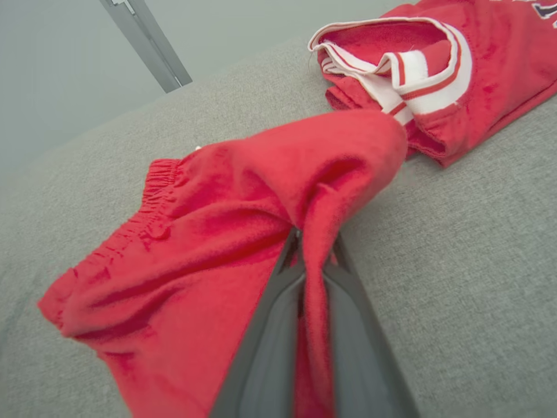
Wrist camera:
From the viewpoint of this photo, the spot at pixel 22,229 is 28.2 centimetres away.
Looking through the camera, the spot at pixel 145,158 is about 28.0 centimetres away.
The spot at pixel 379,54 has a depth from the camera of 21.8 centimetres.
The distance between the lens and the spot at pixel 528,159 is 14.0 centimetres.
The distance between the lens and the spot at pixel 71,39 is 61.2 centimetres.
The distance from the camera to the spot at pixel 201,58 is 68.6 centimetres.
